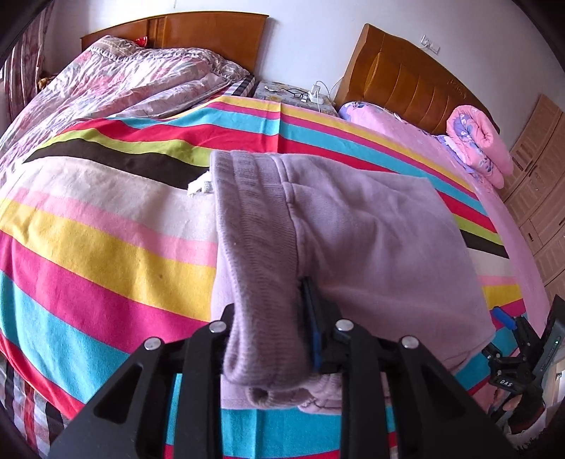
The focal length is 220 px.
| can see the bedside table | true |
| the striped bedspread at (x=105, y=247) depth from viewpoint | 14 centimetres |
